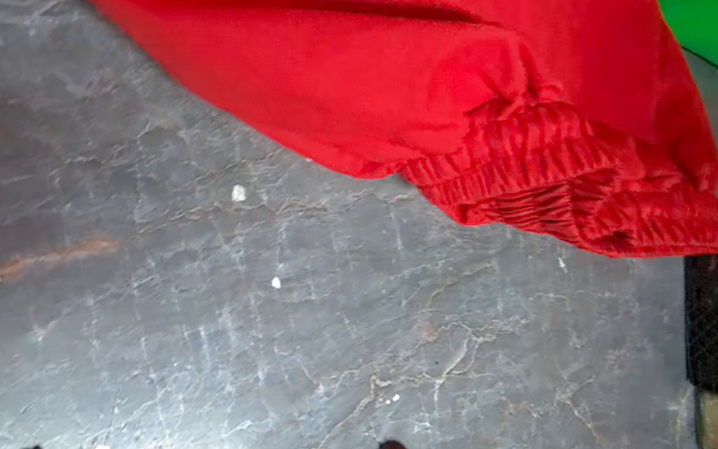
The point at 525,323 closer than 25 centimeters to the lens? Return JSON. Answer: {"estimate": false}
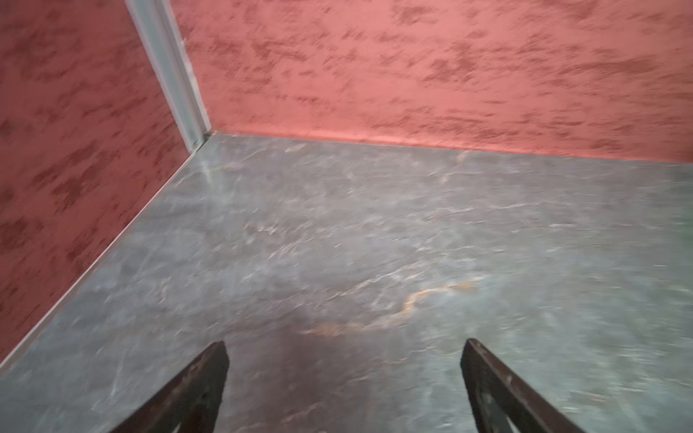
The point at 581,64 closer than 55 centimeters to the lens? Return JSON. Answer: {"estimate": true}
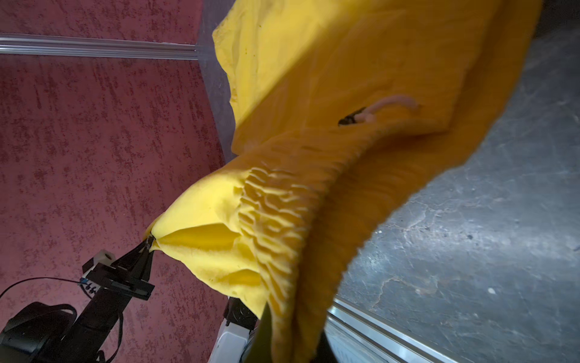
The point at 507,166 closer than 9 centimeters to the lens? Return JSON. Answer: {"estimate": false}
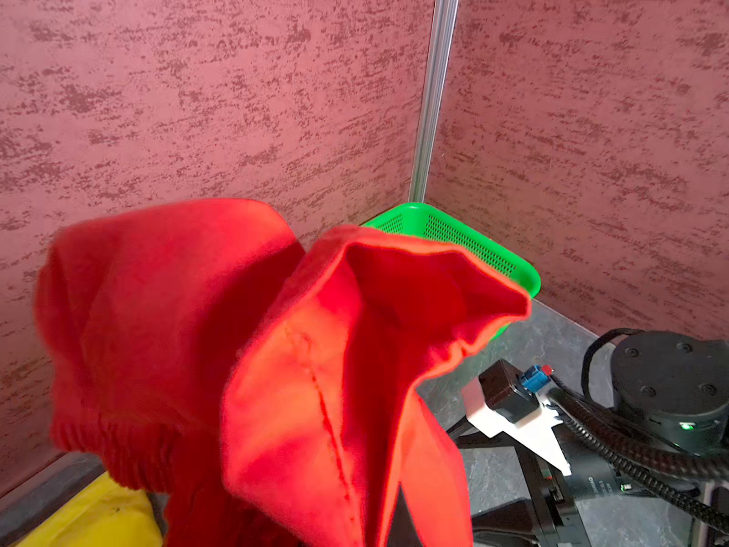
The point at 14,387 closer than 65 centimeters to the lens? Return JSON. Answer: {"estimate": true}
